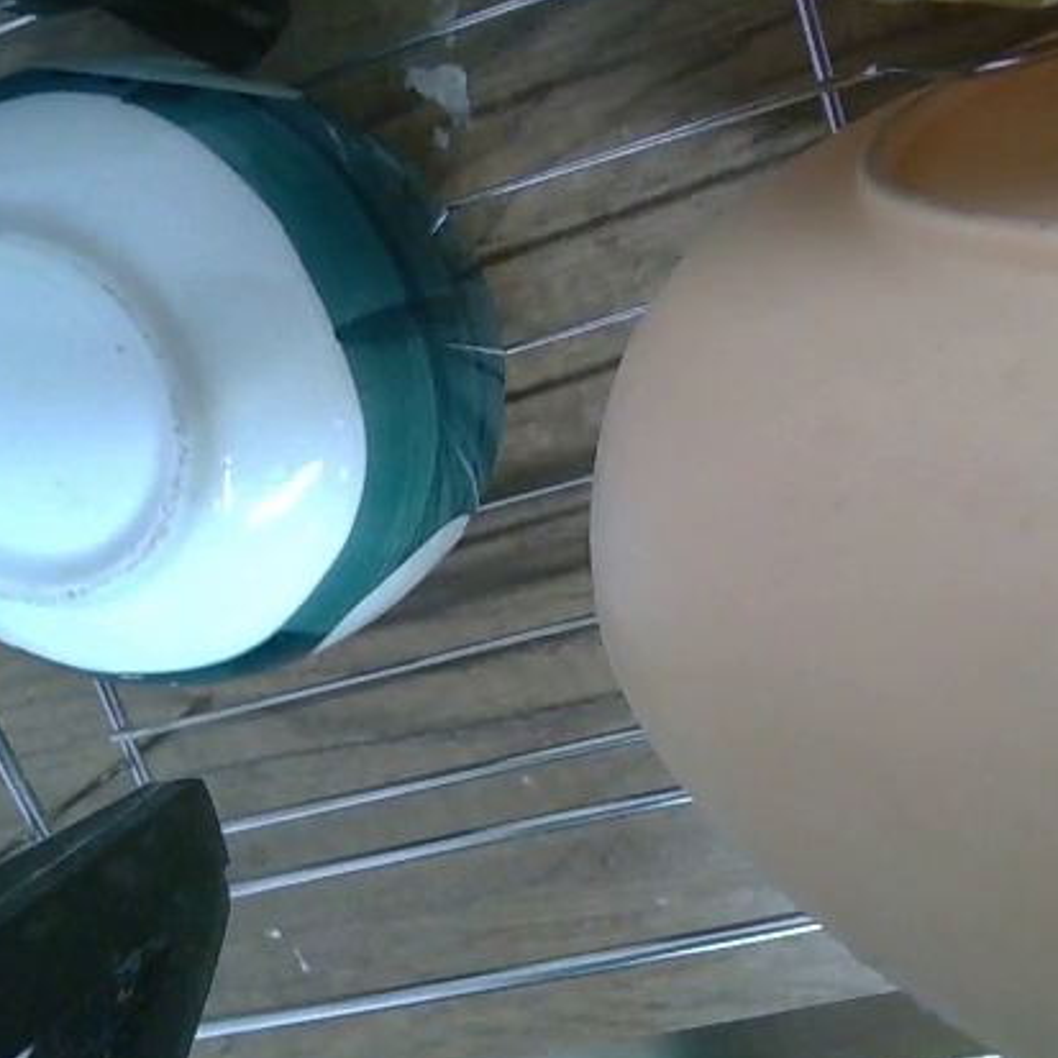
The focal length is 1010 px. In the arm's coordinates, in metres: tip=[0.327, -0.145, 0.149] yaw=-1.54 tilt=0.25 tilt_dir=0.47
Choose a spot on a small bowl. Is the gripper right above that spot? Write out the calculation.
Small bowl: at (178, 372)
Where the gripper would land: (751, 492)
Error right in the image ≈ -0.081 m
Error up in the image ≈ 0.038 m
Image right, in the arm's axes = (cos(yaw), sin(yaw)) = (cos(-1.54), sin(-1.54)) = (0.031, -1.000)
Image up, in the arm's axes = (-sin(yaw), cos(yaw)) = (1.000, 0.031)
Move = error right * image right + error up * image up = -0.081 * (0.031, -1.000) + 0.038 * (1.000, 0.031) = (0.035, 0.082) m
New position = tip + move = (0.327, -0.145) + (0.035, 0.082) = (0.362, -0.063) m
Length of the move = sqrt(0.035^2 + 0.082^2) = 0.089 m
Lined up (within 0.02 m)? 0.089 >= 0.02, so no
